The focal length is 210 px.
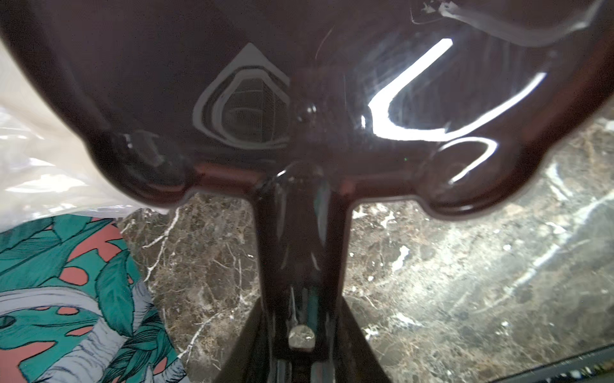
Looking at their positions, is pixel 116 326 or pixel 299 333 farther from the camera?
pixel 116 326

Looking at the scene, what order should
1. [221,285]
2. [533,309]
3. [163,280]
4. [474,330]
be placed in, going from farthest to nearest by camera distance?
1. [163,280]
2. [221,285]
3. [474,330]
4. [533,309]

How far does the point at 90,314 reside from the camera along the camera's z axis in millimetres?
426

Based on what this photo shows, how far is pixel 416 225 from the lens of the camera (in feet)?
0.787

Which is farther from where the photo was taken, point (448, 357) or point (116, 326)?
point (116, 326)

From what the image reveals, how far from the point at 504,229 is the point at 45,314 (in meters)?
0.701

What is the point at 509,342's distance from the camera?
213mm

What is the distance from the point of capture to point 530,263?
0.202 metres

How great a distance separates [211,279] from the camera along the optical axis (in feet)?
1.253

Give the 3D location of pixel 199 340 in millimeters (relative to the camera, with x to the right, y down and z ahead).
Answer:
(-192, 275, 407)

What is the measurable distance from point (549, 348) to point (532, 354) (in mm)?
15

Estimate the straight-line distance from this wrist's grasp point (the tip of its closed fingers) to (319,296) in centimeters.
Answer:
4.1

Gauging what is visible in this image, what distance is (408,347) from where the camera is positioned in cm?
25.2

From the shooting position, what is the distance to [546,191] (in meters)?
0.194

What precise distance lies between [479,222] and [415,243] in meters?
0.062

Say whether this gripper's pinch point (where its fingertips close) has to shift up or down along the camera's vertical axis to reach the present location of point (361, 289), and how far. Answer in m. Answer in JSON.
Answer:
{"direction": "down", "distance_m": 0.072}

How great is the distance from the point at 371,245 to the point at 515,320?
0.146 meters

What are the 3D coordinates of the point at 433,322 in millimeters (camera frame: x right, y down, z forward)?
(148, 144, 240)

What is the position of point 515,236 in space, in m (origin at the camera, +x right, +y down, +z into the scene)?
(0.205, 0.046, 0.205)

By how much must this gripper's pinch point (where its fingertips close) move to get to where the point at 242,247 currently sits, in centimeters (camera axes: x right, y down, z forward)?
(-9.3, 4.3, 25.3)

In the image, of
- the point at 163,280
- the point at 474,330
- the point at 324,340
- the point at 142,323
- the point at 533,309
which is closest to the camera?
the point at 324,340

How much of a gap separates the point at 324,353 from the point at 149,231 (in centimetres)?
50.4

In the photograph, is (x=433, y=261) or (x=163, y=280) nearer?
(x=433, y=261)

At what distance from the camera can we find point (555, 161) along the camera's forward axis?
19.0 centimetres

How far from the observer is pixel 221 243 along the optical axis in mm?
366

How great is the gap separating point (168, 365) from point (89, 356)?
0.470 feet

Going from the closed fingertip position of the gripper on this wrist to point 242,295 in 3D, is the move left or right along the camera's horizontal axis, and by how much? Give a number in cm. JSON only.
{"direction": "left", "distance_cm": 9.5}
